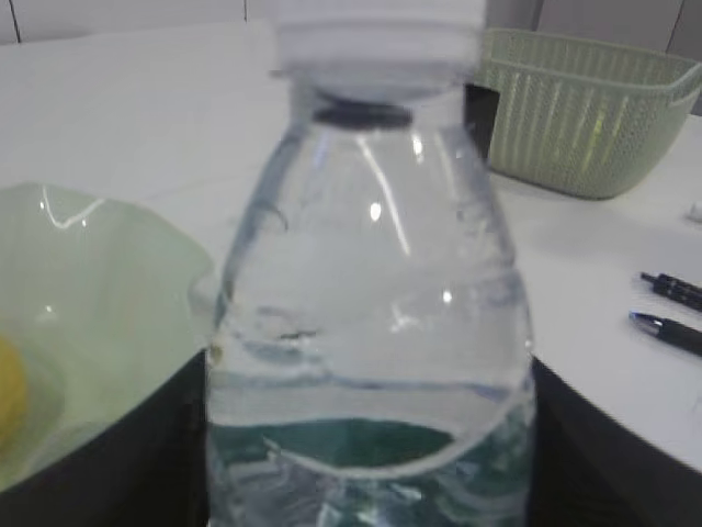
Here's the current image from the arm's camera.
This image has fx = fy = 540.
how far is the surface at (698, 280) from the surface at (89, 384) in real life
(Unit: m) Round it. Around 0.36 m, point to point.
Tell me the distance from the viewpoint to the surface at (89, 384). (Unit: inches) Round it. About 8 in.
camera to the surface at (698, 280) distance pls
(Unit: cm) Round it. About 35 cm.
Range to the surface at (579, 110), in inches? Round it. 16 in, roughly.
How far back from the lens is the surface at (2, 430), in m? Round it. Around 0.18 m.
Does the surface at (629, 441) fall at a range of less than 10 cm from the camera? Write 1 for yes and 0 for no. 1
